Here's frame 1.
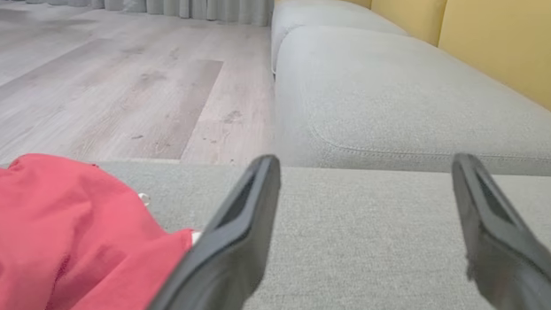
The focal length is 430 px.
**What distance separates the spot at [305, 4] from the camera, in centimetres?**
About 217.7 centimeters.

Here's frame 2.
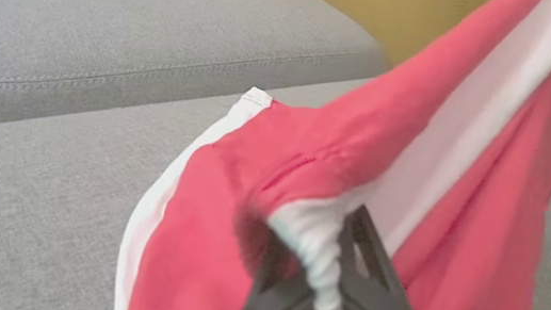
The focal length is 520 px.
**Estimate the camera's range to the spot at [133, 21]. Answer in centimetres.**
About 57.2 centimeters.

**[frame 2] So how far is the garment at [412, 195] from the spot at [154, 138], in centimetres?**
About 23.5 centimeters.

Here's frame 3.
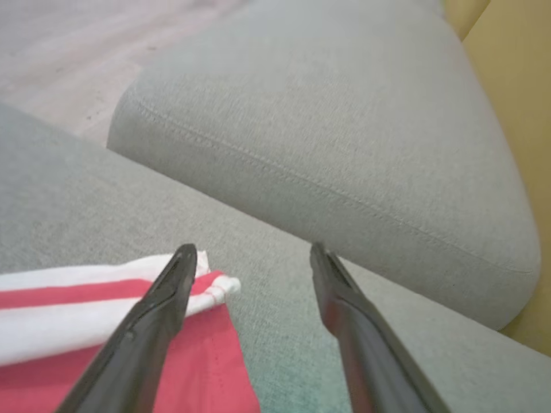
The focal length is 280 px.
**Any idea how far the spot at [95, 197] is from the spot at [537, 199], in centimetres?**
About 55.1 centimeters.

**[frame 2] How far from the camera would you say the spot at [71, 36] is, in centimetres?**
About 52.8 centimeters.

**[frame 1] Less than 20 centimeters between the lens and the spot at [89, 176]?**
No.

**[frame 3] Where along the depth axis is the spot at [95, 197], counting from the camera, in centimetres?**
About 16.9 centimeters.

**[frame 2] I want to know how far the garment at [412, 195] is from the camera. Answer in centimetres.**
About 14.2 centimeters.

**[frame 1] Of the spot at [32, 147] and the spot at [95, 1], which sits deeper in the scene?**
The spot at [95, 1].

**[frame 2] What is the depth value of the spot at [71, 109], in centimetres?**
About 50.1 centimeters.

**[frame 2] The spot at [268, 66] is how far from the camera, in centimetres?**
About 61.4 centimeters.

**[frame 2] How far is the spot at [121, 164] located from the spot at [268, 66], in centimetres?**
About 33.1 centimeters.

